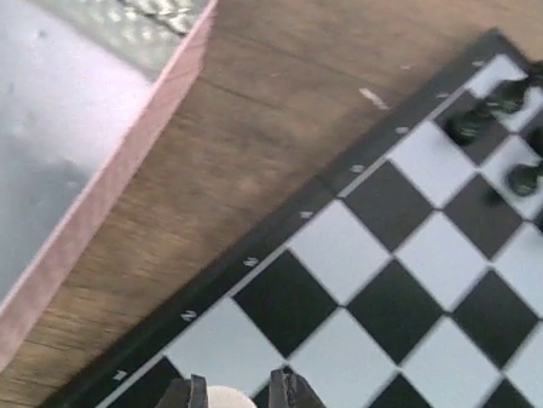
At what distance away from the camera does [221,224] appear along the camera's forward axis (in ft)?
0.771

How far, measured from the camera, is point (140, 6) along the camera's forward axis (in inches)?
9.79

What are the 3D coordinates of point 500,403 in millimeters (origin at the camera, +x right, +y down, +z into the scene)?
(89, 78, 222)

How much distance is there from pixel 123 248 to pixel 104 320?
29mm

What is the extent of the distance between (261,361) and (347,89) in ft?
0.467

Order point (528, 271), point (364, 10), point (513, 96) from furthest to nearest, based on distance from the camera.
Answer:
point (364, 10)
point (513, 96)
point (528, 271)

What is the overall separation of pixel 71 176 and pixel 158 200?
3.6 centimetres

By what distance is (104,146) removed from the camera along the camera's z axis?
230 millimetres

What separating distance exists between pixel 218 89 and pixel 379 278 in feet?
0.367

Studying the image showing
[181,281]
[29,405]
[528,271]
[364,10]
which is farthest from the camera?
[364,10]

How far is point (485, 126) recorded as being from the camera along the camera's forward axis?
26.6 cm

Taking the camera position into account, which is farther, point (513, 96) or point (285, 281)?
point (513, 96)

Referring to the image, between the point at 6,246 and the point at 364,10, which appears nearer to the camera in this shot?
the point at 6,246

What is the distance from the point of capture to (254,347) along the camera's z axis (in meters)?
0.204

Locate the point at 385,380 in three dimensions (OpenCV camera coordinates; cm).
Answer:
(4.3, 6.6, 21.3)

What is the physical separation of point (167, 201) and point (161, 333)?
59 millimetres

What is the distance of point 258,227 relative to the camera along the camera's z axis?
22.3 centimetres

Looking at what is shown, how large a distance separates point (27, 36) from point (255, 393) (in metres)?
0.179

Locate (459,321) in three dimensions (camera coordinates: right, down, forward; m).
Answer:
(0.076, 0.048, 0.230)

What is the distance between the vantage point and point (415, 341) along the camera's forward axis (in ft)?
0.727

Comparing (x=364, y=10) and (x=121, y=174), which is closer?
(x=121, y=174)

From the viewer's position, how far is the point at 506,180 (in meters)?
0.262

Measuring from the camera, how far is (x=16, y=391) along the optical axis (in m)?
0.191
